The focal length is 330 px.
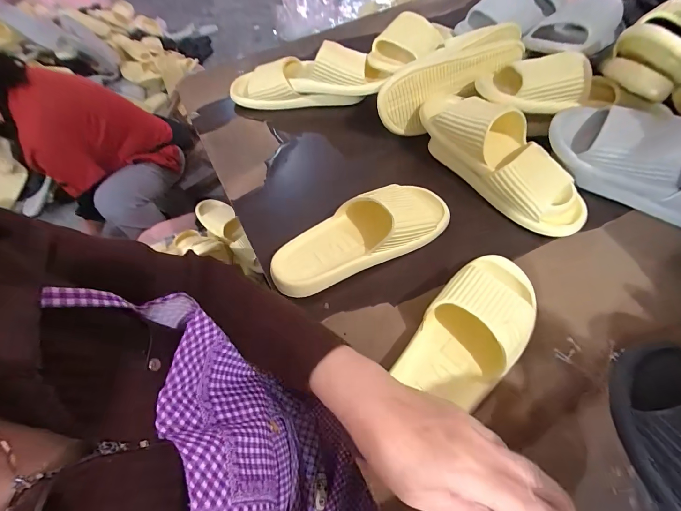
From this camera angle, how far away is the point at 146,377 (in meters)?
0.23

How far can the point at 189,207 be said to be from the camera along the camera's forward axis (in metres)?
1.40

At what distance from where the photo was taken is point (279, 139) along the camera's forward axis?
0.57m

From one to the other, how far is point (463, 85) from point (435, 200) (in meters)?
0.23

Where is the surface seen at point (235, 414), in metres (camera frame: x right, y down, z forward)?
(-0.088, 0.132, 0.275)

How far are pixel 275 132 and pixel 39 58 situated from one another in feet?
5.59

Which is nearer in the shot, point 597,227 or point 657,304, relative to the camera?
point 657,304

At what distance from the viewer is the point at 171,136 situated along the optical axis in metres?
1.29

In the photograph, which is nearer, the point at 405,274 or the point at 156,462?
the point at 156,462

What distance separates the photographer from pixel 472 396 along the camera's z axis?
1.073 ft

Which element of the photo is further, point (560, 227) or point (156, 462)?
point (560, 227)

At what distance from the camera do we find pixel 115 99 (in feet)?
3.58

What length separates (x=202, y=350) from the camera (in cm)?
26.7

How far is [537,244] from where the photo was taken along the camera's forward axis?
445mm

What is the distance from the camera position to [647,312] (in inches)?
15.15

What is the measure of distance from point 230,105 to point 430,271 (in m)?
0.49

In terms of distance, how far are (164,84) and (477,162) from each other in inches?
73.65

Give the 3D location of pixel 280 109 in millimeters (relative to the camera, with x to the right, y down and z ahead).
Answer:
(-114, -277, 623)

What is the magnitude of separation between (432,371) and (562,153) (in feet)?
1.17

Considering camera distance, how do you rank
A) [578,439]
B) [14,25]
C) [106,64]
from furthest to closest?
[106,64] → [14,25] → [578,439]

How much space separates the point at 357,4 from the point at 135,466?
2.77 metres

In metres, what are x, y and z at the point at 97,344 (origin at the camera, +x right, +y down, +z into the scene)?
(-0.157, 0.057, 0.212)

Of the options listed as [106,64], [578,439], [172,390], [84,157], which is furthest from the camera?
[106,64]
